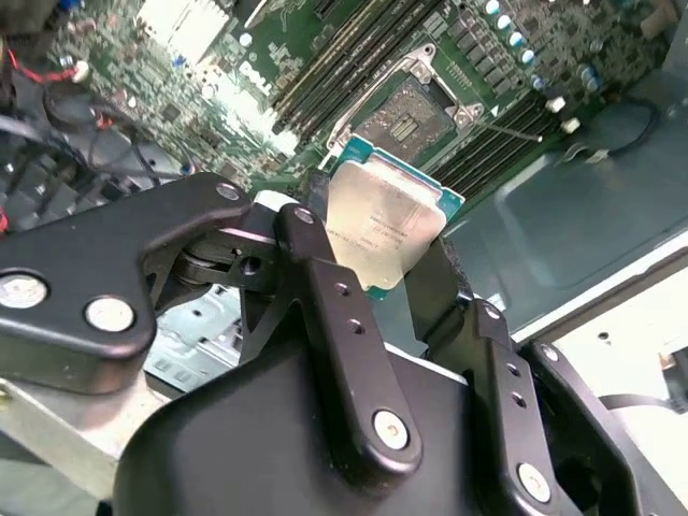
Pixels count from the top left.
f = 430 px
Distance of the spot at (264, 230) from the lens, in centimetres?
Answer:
10.7 centimetres
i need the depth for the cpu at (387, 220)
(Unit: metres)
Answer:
0.147 metres
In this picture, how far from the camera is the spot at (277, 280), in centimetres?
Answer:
10.8 centimetres
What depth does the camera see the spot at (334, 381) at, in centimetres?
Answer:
6.6 centimetres
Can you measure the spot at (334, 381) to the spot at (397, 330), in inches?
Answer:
10.6 inches
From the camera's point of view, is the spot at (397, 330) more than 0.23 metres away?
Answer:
yep
